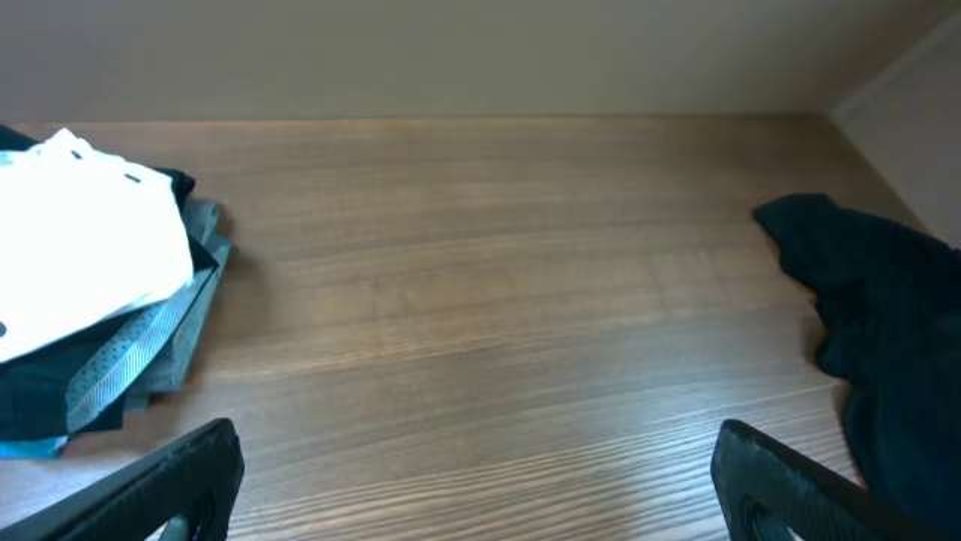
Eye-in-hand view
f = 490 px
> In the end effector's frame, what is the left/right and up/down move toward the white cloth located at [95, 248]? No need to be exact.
Left 31 centimeters and down 8 centimeters.
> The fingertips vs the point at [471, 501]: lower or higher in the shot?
Higher.
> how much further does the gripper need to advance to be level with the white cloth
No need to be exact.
Roughly 28 centimeters.
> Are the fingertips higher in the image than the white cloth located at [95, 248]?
No.
